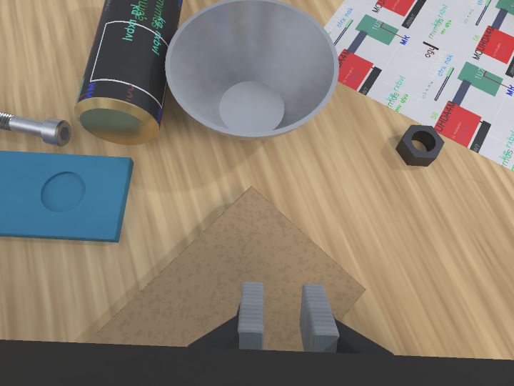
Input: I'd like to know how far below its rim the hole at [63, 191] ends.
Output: 0.3 cm
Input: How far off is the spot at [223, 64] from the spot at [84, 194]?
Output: 13.3 cm
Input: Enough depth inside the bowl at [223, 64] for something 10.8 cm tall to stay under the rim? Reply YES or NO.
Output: NO
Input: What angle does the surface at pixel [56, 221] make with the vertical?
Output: 90 degrees
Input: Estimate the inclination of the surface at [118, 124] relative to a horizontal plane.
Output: 90 degrees
